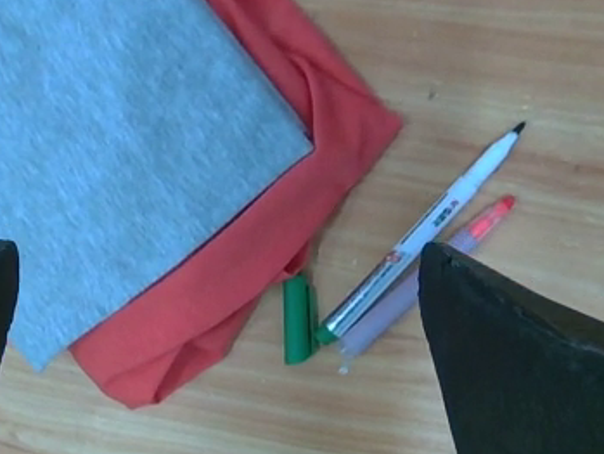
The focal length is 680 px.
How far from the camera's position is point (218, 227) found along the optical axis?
299mm

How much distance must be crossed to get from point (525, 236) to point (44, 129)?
226mm

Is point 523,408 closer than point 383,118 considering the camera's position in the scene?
Yes

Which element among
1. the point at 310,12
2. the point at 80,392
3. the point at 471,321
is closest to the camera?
the point at 471,321

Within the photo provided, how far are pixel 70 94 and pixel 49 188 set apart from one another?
0.045m

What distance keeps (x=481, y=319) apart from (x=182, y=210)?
7.83 inches

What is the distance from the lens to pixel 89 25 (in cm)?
29.4

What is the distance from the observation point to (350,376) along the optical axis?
0.330m

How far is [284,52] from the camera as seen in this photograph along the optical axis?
313 millimetres

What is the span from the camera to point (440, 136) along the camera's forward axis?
31.9 cm

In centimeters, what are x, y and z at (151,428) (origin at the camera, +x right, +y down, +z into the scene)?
(-7.7, 10.2, 34.3)

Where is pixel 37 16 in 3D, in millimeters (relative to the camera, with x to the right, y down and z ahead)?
(-125, -99, 299)

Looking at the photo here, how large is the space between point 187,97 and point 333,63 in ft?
0.232

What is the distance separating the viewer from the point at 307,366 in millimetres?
332

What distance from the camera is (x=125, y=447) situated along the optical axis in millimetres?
345

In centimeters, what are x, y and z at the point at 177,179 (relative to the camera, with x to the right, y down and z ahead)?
(-5.6, -2.1, 29.7)

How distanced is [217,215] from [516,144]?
0.139m

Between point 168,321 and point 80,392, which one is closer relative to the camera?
point 168,321

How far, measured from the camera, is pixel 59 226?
0.310 metres

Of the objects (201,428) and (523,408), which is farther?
(201,428)

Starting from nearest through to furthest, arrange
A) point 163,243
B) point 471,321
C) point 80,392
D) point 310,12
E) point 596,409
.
point 596,409 → point 471,321 → point 163,243 → point 310,12 → point 80,392

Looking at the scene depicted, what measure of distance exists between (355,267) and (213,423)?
0.105 m

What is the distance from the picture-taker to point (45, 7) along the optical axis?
29.7 centimetres
